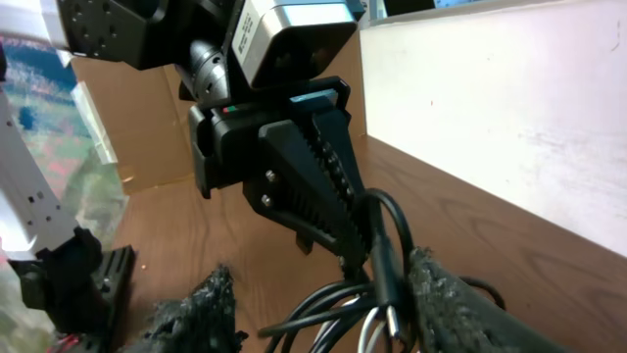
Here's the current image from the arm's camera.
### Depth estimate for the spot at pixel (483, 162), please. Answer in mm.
around 674 mm

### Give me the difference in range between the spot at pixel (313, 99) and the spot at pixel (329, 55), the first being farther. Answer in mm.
around 42 mm

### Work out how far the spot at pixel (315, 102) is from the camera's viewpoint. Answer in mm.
around 185 mm

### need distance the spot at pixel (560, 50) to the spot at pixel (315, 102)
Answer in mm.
around 501 mm

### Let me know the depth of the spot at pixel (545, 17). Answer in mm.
around 490 mm

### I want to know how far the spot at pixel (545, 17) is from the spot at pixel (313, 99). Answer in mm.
around 514 mm

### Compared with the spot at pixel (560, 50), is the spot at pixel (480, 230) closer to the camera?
no

